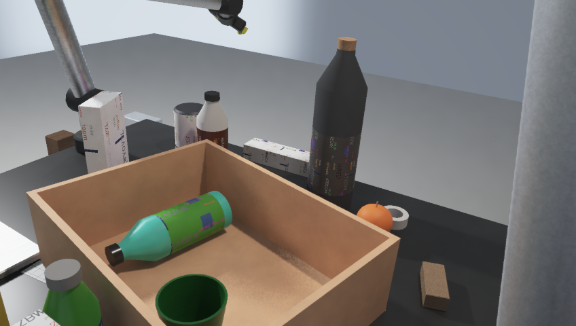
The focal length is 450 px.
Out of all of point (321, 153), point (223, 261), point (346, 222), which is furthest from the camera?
point (321, 153)

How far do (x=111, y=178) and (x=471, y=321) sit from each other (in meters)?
0.557

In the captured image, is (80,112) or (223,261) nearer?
(223,261)

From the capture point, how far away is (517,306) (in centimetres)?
22.4

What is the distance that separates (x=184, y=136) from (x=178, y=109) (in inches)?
2.36

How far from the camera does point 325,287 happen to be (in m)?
0.470

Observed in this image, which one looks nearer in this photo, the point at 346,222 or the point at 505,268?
the point at 505,268

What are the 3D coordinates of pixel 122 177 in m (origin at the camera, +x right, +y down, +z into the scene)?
(-0.257, 0.023, 0.692)

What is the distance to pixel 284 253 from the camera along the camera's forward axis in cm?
70.6

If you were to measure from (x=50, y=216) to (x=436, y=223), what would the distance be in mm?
630

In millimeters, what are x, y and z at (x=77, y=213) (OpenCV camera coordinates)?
(-310, 75, 658)

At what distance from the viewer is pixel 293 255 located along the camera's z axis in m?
0.704

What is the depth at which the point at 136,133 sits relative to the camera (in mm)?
1108

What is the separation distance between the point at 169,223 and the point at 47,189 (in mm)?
171

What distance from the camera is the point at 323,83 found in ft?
2.427

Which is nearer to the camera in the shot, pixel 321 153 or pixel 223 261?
pixel 223 261

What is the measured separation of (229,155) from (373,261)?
12.89 inches

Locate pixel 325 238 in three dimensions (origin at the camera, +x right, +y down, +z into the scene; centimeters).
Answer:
(5.4, 10.9, 64.2)

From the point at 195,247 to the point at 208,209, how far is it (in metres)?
0.065

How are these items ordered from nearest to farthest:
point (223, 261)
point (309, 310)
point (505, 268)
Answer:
point (505, 268), point (309, 310), point (223, 261)

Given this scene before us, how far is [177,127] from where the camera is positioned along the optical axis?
970mm

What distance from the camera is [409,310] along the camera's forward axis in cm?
61.6

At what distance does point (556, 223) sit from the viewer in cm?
19.8
